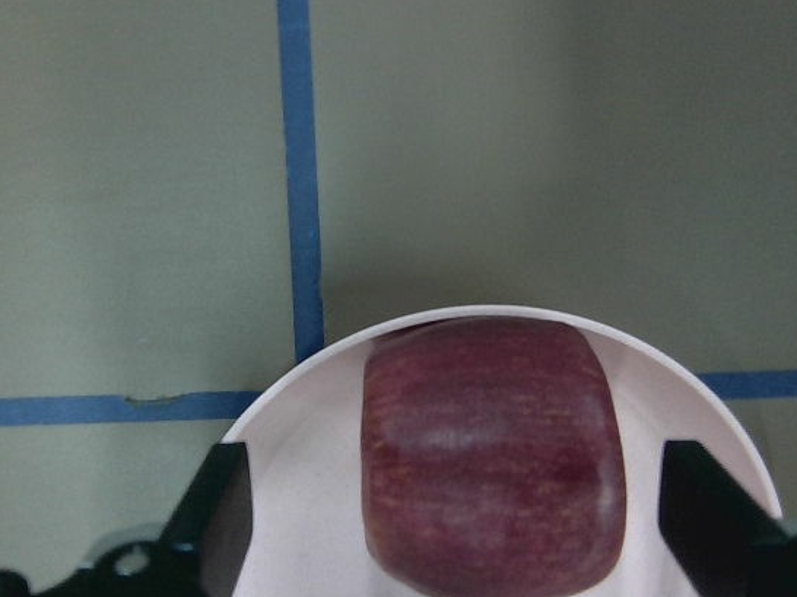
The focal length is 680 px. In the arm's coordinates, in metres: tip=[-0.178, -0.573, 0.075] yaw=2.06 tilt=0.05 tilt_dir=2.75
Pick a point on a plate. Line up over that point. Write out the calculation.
Plate: at (313, 588)
Spot straight below the gripper: (453, 460)
Offset right in the image ≈ -0.044 m
Offset up in the image ≈ -0.076 m
Image right, in the arm's axes = (cos(yaw), sin(yaw)) = (cos(2.06), sin(2.06)) = (-0.470, 0.883)
Image up, in the arm's axes = (-sin(yaw), cos(yaw)) = (-0.883, -0.470)
Move = offset right × image right + offset up × image up = -0.044 × (-0.470, 0.883) + (-0.076) × (-0.883, -0.470) = (0.088, -0.003) m
Goal = tip + move = (-0.178, -0.573) + (0.088, -0.003) = (-0.090, -0.576) m
Length of the move = √(0.088² + (-0.003)²) = 0.088 m
Lined up already (within 0.02 m)? 0.088 ≥ 0.02, so no
